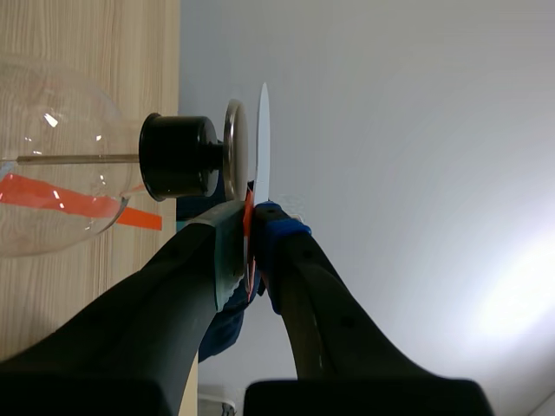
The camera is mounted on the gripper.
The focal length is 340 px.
> What is the depth value of the spot at pixel <407, 312>? Measure in m. Format: JSON
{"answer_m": 1.478}
> Tell me the distance from the viewpoint to the spot at pixel <220, 317>. Measure in m. Format: JSON
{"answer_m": 0.593}
> Which is nearer to us in this shot, the spot at pixel <476, 86> or the spot at pixel <6, 100>? Format: JSON
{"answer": "spot at pixel <6, 100>"}
> What's the depth to the spot at pixel <316, 300>? Measure in m. Format: JSON
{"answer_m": 0.071}
